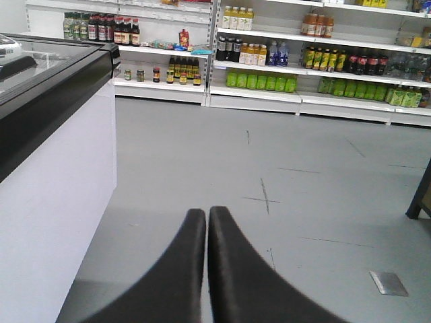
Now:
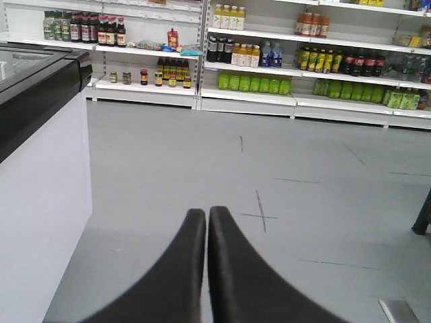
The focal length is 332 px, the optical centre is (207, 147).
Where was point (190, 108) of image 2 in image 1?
[200, 104]
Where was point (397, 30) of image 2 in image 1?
[400, 31]
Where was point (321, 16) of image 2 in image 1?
[326, 17]
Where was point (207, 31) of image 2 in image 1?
[217, 32]
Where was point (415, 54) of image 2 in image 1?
[417, 53]
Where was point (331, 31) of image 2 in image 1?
[336, 32]
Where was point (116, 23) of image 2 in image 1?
[131, 24]
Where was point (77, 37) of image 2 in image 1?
[94, 37]
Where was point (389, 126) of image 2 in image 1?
[391, 123]
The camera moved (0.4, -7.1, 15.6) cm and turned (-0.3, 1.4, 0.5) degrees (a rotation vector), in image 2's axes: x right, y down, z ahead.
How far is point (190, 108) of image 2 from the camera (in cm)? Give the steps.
Match in image 1: (200, 104)
Lens distortion: small
With the camera's turn undone = (200, 104) rotated by (0.3, -1.4, -0.5) degrees = (191, 102)
Disparity in y = 102 − 108 = -6 px, too small to triangulate
Depth by eye ≈ 311.4 cm
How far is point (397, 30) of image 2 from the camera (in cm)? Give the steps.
Match in image 1: (400, 31)
Lens distortion: small
With the camera's turn undone = (400, 31) rotated by (0.3, -1.4, -0.5) degrees = (389, 29)
Disparity in x = 389 − 397 = -8 px, too small to triangulate
Depth by eye ≈ 319.8 cm
